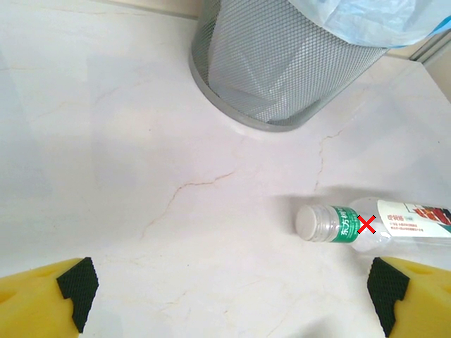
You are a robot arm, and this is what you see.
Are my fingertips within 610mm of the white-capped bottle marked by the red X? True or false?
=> true
